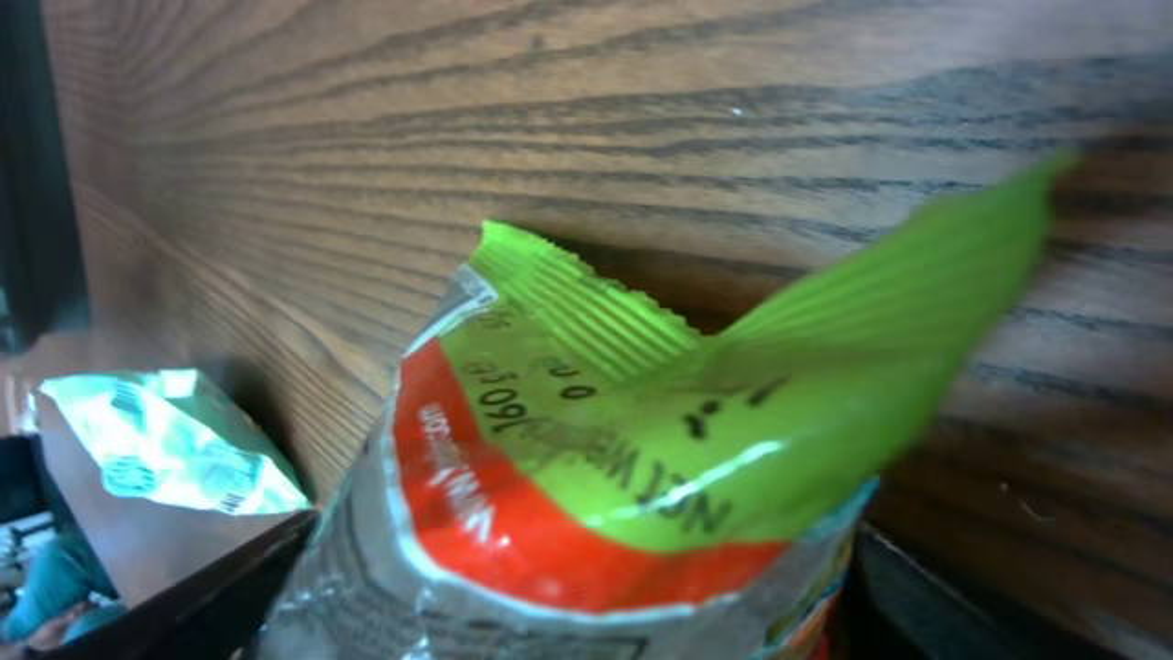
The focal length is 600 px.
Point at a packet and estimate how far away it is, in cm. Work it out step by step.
Location: (180, 450)
Edge pixels: (175, 369), (175, 505)
Size in the image = 505 − 369 = 136 px
Real size ≈ 5.6 cm
Distance from the camera = focal length × real size / size in the image = 600 × 5.6 / 136 = 24.7 cm
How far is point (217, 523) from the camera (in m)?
0.34
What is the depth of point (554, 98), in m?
0.13
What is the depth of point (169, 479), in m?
0.24
